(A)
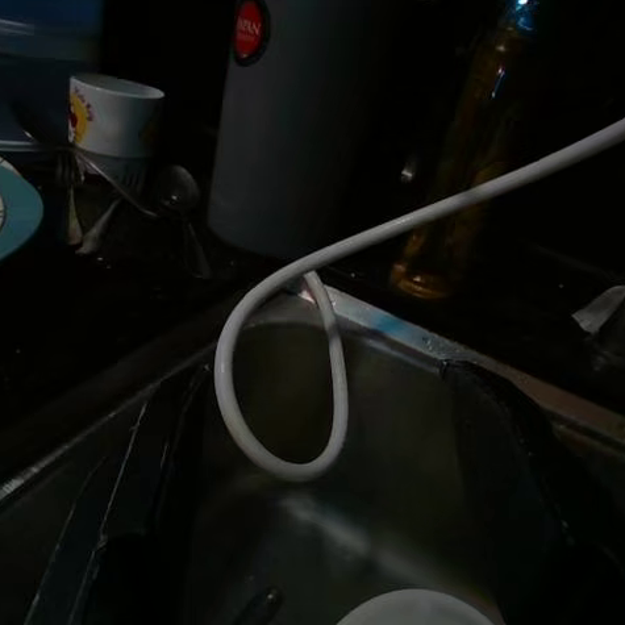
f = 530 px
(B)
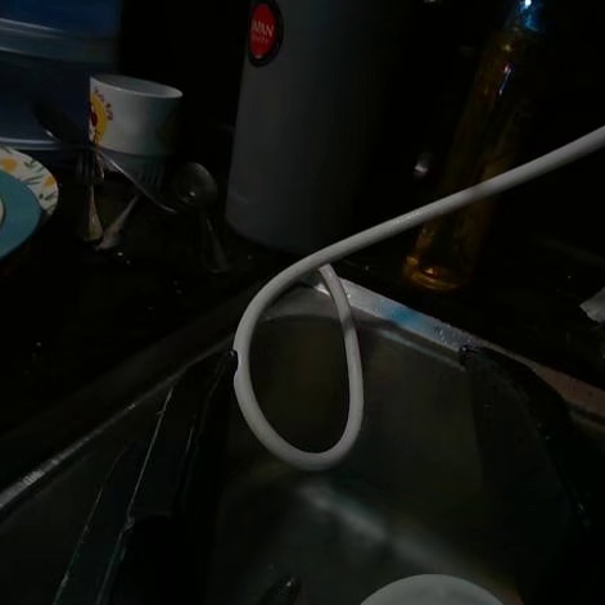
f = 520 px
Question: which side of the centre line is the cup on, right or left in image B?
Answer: left

